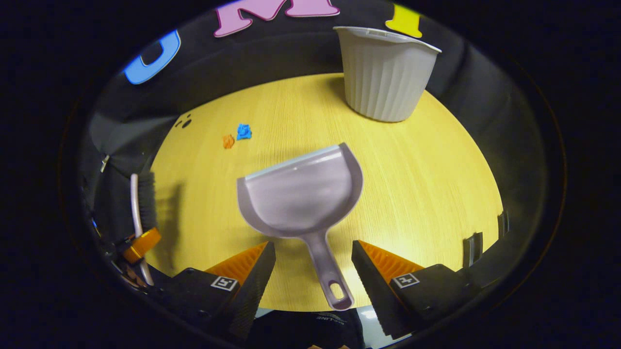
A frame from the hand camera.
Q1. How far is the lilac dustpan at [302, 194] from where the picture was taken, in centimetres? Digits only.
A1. 24.5

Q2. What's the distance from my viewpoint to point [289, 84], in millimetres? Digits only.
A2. 441

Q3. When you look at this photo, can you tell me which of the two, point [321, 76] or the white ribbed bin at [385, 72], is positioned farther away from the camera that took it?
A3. point [321, 76]

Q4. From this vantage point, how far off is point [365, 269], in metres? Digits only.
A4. 0.100

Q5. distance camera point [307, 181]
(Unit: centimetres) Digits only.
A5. 25.3

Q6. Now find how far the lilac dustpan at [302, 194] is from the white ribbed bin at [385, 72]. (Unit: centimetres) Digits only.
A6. 28.6

